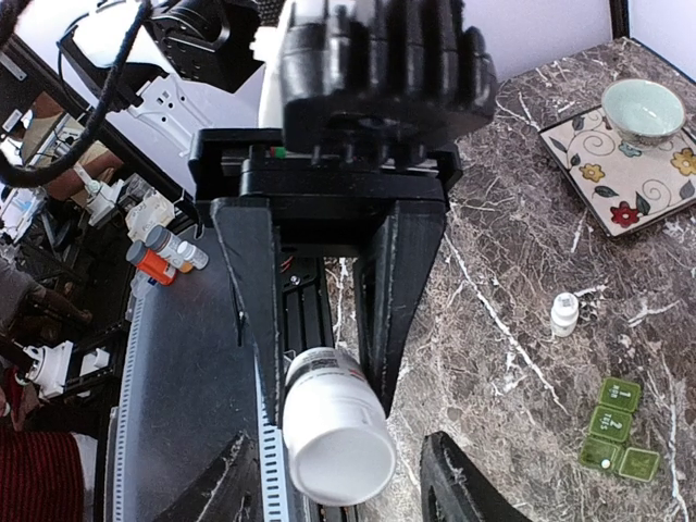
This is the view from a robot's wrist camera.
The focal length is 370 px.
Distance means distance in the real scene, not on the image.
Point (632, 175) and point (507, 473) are 38.9 cm apart.
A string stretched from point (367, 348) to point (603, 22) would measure 82.1 cm.
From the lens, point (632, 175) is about 36.7 cm away.
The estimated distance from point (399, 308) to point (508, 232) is 37.2 cm.
